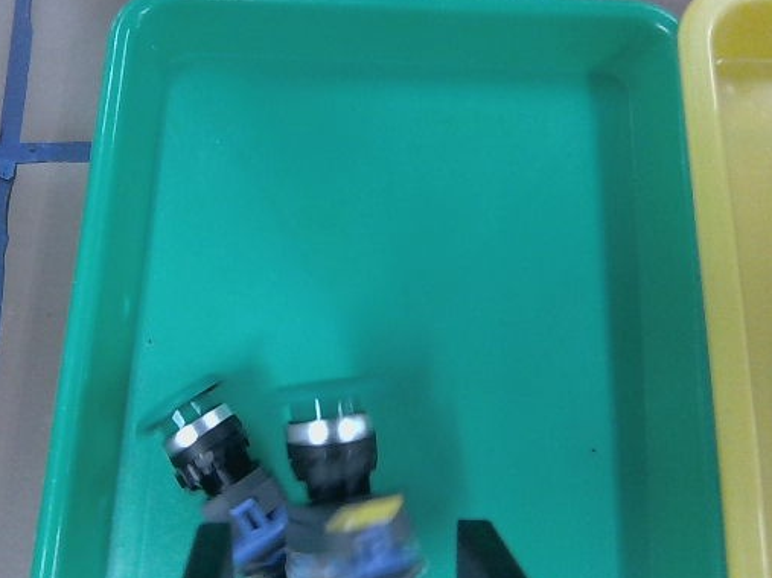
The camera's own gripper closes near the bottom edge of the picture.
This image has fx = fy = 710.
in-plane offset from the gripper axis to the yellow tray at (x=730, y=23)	right by 17.3 centimeters, up by 16.1 centimeters
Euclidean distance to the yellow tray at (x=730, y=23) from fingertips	28.3 centimeters
